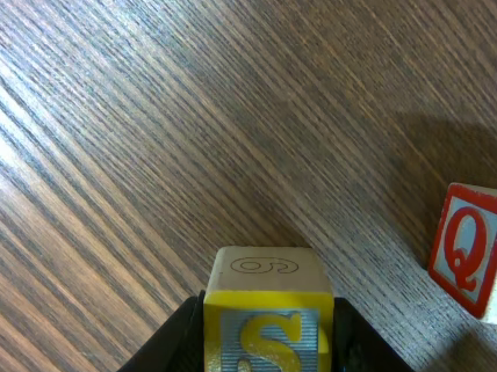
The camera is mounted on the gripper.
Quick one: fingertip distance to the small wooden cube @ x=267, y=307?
1.3 centimetres
